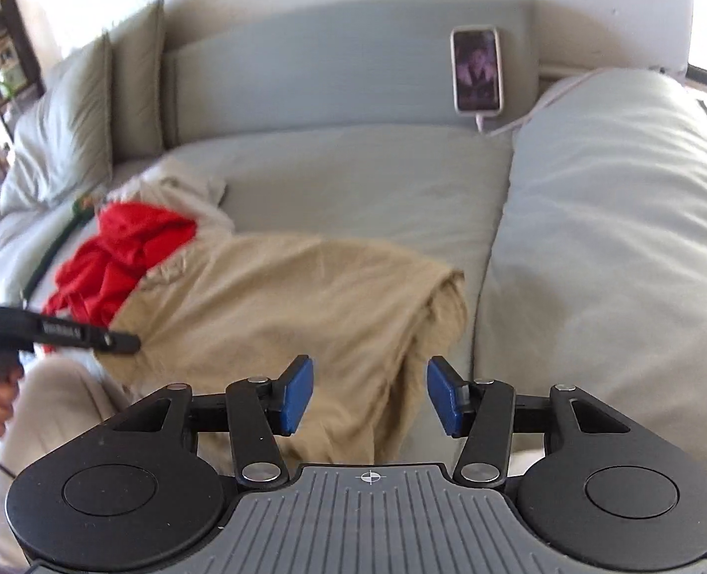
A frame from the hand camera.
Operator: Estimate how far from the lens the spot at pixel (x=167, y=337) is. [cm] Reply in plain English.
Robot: Judging by eye, the spot at pixel (x=167, y=337) is 29.4cm from the camera.
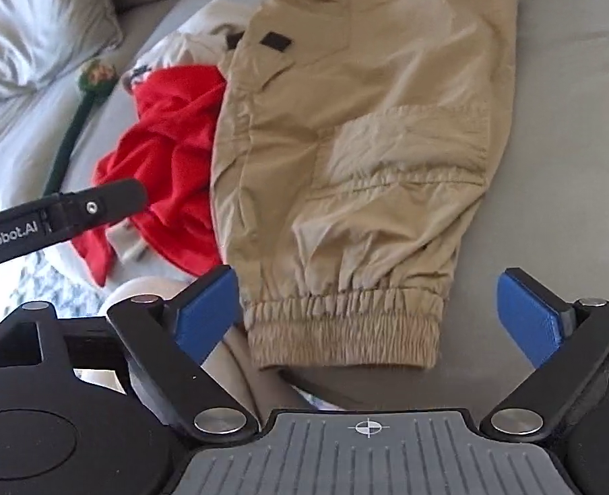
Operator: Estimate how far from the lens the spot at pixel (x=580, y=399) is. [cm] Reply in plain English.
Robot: Judging by eye, the spot at pixel (x=580, y=399) is 6.5cm from the camera.
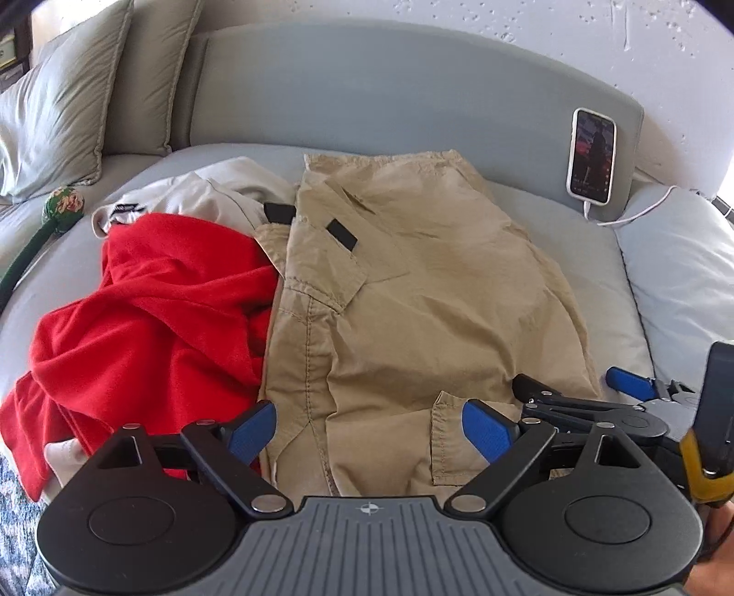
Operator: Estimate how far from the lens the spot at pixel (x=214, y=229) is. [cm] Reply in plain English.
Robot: Judging by eye, the spot at pixel (x=214, y=229) is 21.2cm from the camera.
